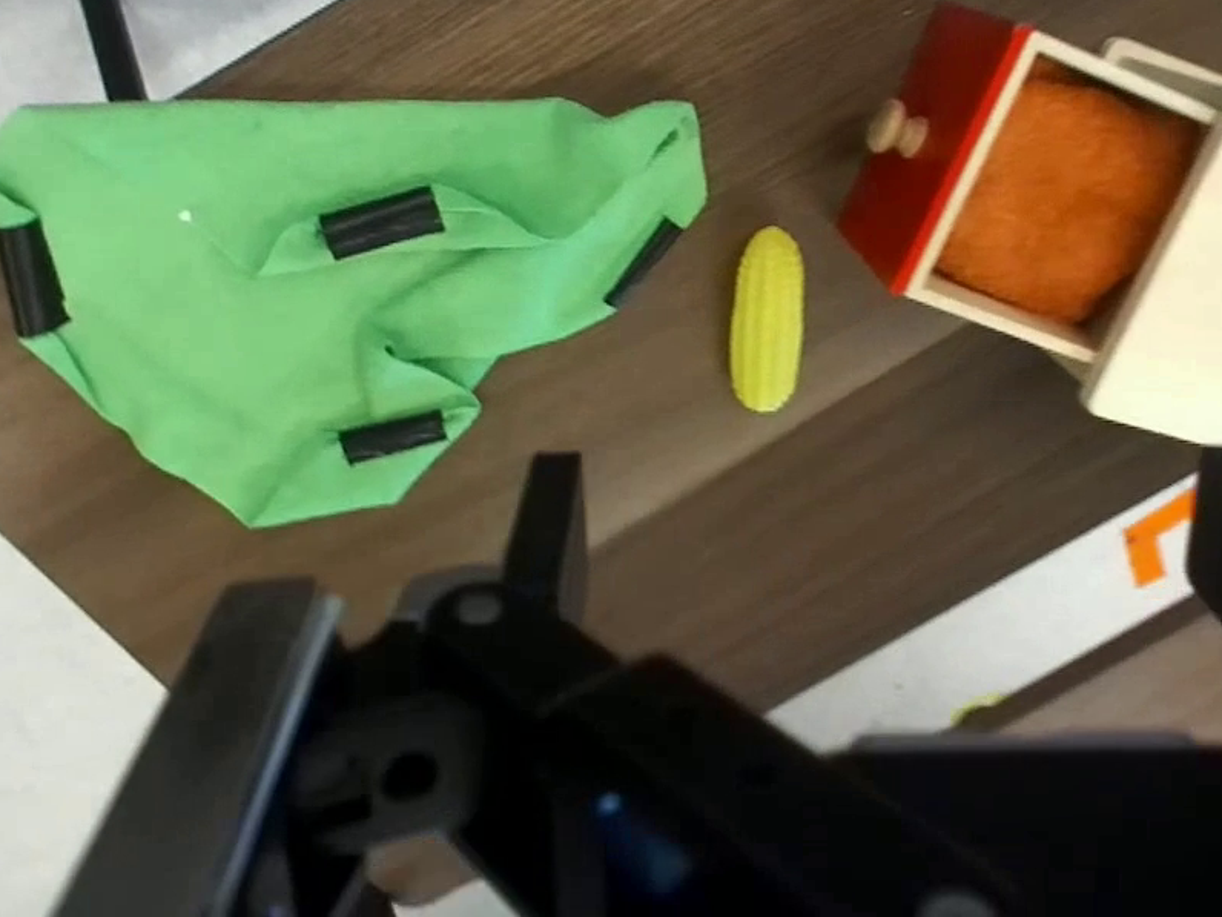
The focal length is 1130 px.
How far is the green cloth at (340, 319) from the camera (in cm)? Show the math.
Real size ~ 18.4 cm
Edge pixels: (339, 104), (341, 510)
Size in the image = sqrt((341 - 339)**2 + (510 - 104)**2) = 406 px
Distance from the camera = focal length * real size / size in the image = 1130 * 18.4 / 406 = 51.2 cm
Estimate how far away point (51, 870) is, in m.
1.390
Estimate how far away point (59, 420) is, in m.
0.493
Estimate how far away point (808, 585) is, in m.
0.615
